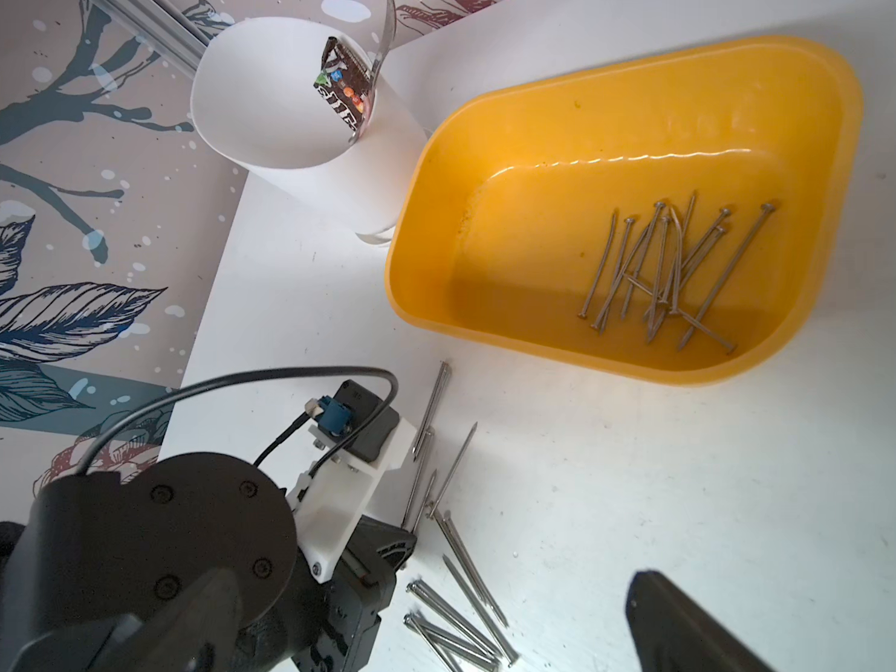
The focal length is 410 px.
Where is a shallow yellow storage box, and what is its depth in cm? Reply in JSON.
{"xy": [476, 158], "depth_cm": 32.6}
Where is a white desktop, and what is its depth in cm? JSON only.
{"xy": [730, 503], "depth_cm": 21.1}
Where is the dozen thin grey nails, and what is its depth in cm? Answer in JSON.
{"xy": [661, 264], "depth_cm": 25.1}
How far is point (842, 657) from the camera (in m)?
0.18
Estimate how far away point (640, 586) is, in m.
0.09
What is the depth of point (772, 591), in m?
0.19
